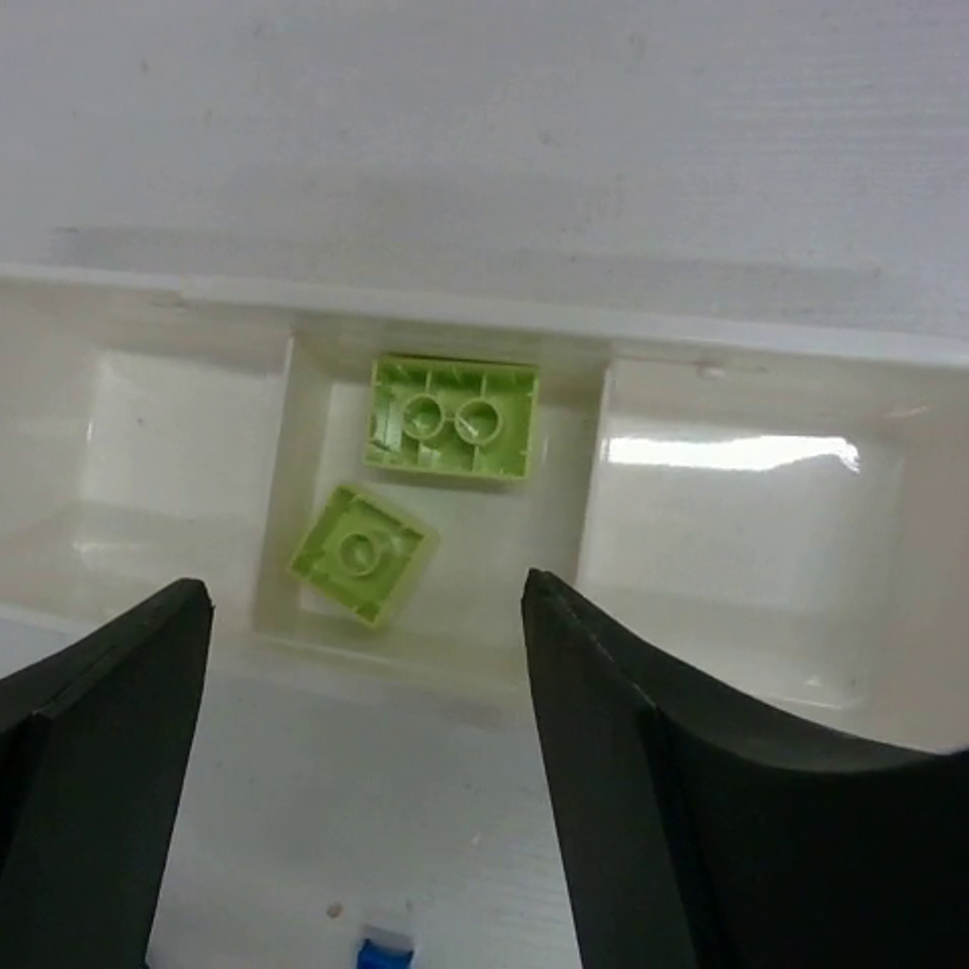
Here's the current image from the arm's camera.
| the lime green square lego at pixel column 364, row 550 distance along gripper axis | 0.053 meters |
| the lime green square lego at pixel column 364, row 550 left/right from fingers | left: 0.003 meters |
